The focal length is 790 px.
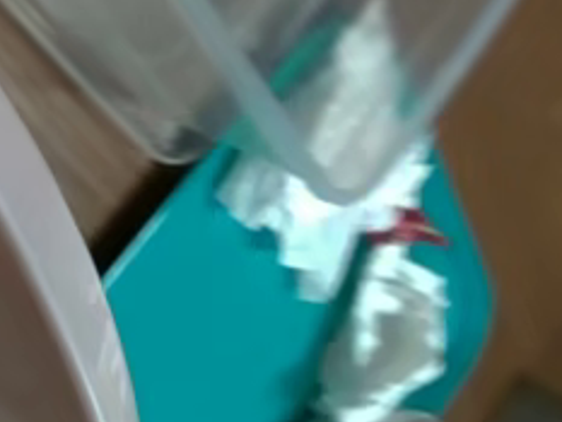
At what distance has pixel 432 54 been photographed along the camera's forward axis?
0.902ft

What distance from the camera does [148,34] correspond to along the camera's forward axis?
0.29m

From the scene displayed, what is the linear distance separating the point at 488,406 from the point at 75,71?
0.47m

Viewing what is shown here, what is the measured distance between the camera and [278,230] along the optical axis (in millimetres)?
362

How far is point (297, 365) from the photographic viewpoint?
1.413ft

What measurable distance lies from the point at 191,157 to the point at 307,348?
150 mm

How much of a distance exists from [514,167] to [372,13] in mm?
227

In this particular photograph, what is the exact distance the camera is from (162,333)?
0.35 m

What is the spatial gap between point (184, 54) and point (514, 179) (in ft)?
1.01

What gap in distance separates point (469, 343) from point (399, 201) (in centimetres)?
18.3

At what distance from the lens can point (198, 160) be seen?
13.12 inches

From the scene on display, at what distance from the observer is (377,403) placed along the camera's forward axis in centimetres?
41.7

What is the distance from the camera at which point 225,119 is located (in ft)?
1.09

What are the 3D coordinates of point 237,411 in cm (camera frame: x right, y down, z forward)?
(-2.3, 10.3, 40.3)

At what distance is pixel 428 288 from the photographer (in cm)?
45.2

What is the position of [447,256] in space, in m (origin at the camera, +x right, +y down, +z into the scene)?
(0.097, 0.028, 0.499)

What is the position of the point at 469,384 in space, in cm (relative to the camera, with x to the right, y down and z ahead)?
(13.2, 12.6, 59.6)
